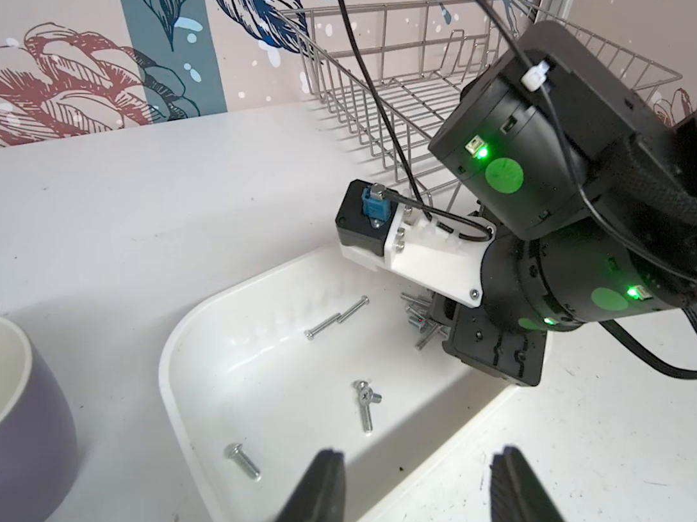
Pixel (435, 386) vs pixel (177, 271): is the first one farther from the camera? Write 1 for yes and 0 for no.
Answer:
0
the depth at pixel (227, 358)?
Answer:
340 mm
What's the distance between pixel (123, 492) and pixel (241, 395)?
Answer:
79 mm
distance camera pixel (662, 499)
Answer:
288 mm
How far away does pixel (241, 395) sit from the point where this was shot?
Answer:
334 mm
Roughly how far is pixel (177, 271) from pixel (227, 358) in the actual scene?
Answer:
110 mm
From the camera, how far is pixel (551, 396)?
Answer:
337 mm
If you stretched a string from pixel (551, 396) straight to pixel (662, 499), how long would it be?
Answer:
94 mm
